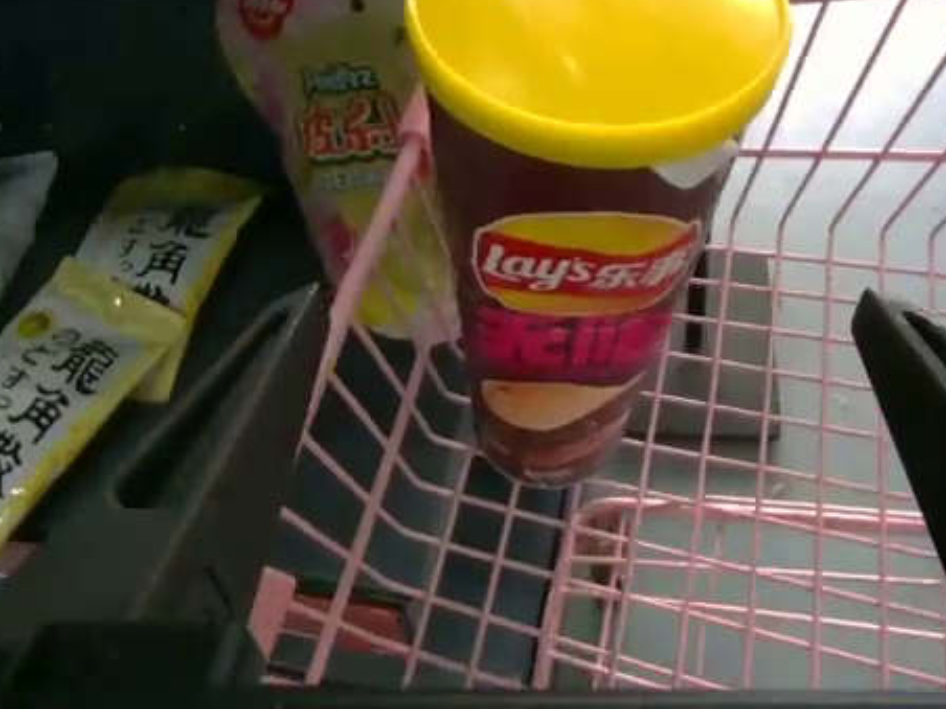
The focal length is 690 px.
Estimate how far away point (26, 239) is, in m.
0.55
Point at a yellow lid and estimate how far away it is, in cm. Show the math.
Position in the image: (601, 59)
Opposite edges: (419, 61), (781, 61)
Size in the image = 781 - 419 = 362 px
Physical size ~ 5.8 cm
Distance = focal length * physical size / size in the image = 690 * 5.8 / 362 = 11.1 cm
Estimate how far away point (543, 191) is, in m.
0.12
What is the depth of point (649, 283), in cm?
15.2
